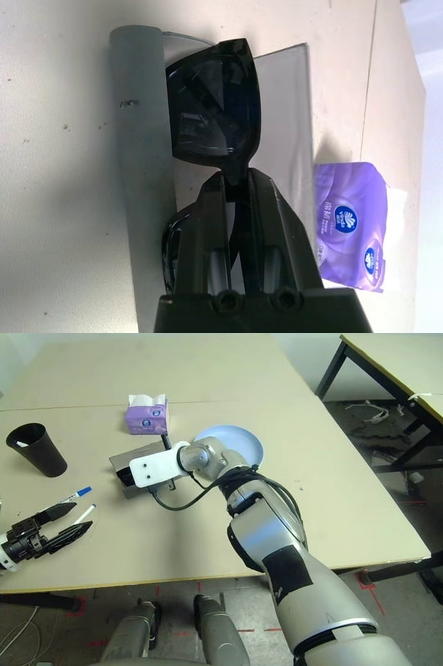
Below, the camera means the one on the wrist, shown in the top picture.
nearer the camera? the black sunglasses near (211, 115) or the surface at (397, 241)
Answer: the black sunglasses near (211, 115)
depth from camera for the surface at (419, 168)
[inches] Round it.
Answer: 33 in
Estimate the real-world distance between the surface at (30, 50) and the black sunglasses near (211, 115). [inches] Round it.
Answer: 3 in
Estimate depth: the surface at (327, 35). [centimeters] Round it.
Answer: 34 cm
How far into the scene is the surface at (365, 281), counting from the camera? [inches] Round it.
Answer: 9 in
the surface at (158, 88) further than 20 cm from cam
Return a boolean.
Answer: false
